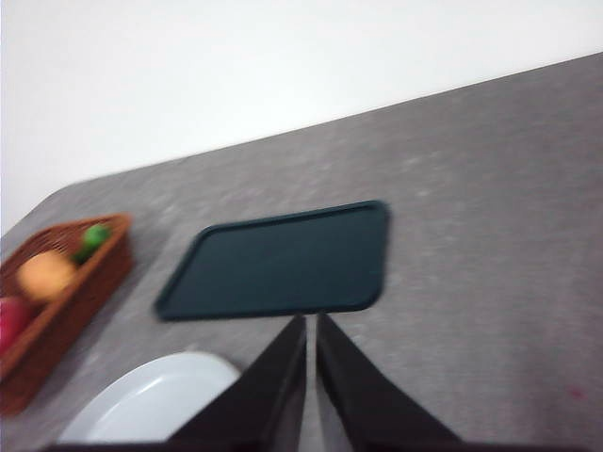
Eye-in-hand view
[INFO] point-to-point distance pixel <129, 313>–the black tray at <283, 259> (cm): 19.6
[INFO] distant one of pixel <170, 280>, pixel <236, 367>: pixel <170, 280>
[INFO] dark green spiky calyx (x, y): Can't see any dark green spiky calyx.
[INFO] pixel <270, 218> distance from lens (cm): 55.0
